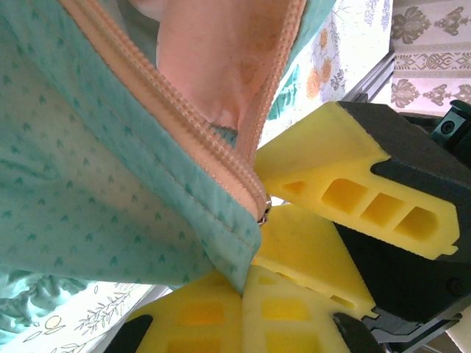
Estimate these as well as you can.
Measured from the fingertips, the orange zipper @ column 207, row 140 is 53 mm away.
